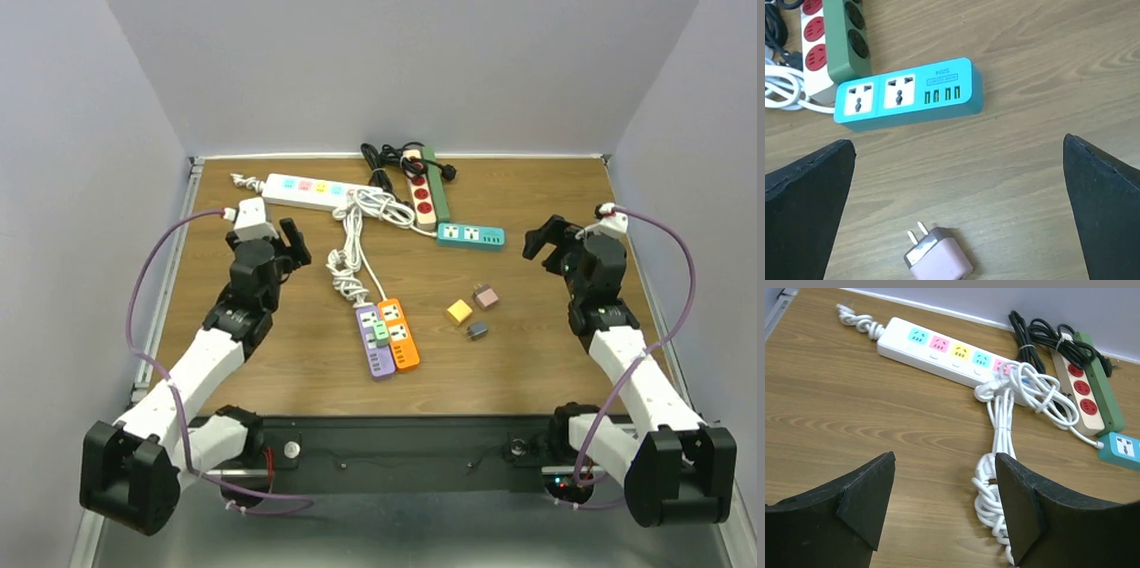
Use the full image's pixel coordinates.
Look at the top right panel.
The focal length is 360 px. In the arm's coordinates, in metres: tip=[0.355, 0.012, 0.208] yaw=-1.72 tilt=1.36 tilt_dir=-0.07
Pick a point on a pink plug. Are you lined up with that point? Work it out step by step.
Pink plug: pixel (938, 261)
Where the gripper would land if lowered straight down: (1043, 214)
Error right in the image ~ -0.085 m
Error up in the image ~ -0.036 m
Image right, in the arm's axes = (cos(yaw), sin(yaw)) = (cos(-1.72), sin(-1.72)) = (-0.149, -0.989)
Image up, in the arm's axes = (-sin(yaw), cos(yaw)) = (0.989, -0.149)
Move = error right * image right + error up * image up = -0.085 * (-0.149, -0.989) + (-0.036) * (0.989, -0.149) = (-0.023, 0.089) m
New position = tip + move = (0.355, 0.012) + (-0.023, 0.089) = (0.332, 0.101) m
Length of the move = sqrt((-0.023)**2 + 0.089**2) = 0.092 m
Lined up (within 0.02 m)? 0.092 >= 0.02, so no
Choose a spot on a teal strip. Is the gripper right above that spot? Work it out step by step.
Teal strip: pixel (909, 93)
Where the gripper would land if lowered straight down: (1043, 214)
Error right in the image ~ -0.116 m
Error up in the image ~ 0.120 m
Image right, in the arm's axes = (cos(yaw), sin(yaw)) = (cos(-1.72), sin(-1.72)) = (-0.149, -0.989)
Image up, in the arm's axes = (-sin(yaw), cos(yaw)) = (0.989, -0.149)
Move = error right * image right + error up * image up = -0.116 * (-0.149, -0.989) + 0.120 * (0.989, -0.149) = (0.136, 0.097) m
New position = tip + move = (0.355, 0.012) + (0.136, 0.097) = (0.491, 0.109) m
Length of the move = sqrt(0.136**2 + 0.097**2) = 0.167 m
Lined up (within 0.02 m)? 0.167 >= 0.02, so no
